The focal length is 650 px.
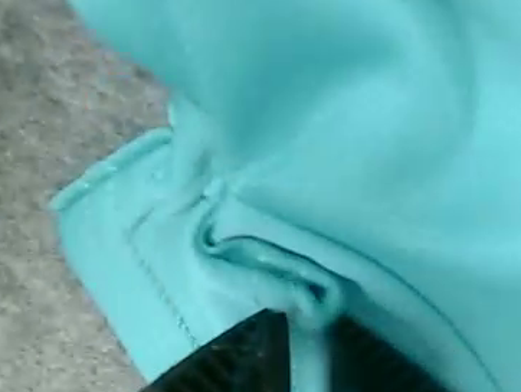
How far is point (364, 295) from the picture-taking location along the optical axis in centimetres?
11.9

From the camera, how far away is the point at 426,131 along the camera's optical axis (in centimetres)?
9.9

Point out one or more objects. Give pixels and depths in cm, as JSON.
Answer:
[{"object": "teal shirt", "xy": [497, 119], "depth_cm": 9.7}]

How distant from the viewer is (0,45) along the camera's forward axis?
0.381 ft

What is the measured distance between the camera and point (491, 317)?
116mm

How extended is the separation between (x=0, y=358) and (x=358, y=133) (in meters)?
0.106

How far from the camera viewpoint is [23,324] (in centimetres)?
15.1

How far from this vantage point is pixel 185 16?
0.331 feet

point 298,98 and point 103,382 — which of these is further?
point 103,382

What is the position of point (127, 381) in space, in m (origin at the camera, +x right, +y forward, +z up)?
(-0.031, 0.155, -0.043)

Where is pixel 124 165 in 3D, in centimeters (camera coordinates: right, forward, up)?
(-2.4, 12.1, 0.5)

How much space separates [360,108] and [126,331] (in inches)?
2.90

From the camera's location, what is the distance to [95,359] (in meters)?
0.153

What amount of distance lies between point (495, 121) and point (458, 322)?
41mm

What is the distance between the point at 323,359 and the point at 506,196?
0.048m

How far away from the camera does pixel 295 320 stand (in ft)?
0.408

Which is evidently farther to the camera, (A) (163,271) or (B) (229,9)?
(A) (163,271)
